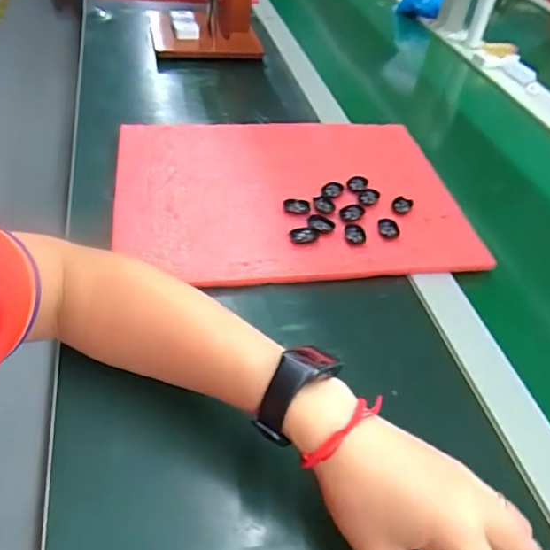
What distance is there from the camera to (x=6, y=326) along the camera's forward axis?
275 millimetres

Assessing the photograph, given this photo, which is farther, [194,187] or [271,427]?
[194,187]

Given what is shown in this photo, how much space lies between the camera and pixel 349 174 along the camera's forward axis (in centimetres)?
54.2

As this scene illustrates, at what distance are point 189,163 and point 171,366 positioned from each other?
0.282 m

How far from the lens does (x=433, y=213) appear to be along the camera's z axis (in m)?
0.525

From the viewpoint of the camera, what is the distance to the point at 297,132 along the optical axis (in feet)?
1.968

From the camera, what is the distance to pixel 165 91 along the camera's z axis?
2.855 feet

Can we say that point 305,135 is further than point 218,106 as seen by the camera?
No

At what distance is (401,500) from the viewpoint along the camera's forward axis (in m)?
0.248

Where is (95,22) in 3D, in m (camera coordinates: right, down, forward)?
(-0.313, -0.440, 0.888)

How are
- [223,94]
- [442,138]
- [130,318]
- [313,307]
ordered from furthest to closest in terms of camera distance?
[442,138] → [223,94] → [313,307] → [130,318]

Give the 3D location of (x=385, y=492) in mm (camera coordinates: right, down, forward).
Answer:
(54, 107, 251)

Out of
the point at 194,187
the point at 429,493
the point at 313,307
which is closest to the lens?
the point at 429,493

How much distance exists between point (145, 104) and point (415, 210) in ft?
2.016

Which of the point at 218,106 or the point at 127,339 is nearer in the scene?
the point at 127,339

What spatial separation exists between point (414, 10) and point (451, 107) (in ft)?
0.835

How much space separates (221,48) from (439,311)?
56.6 cm

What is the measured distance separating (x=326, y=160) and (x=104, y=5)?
58.7cm

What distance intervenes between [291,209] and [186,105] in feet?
1.485

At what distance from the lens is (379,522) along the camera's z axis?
25.4 centimetres

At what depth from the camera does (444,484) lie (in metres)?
0.258

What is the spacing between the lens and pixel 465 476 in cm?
26.9

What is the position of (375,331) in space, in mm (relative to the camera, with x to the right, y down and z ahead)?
(86, 48, 435)
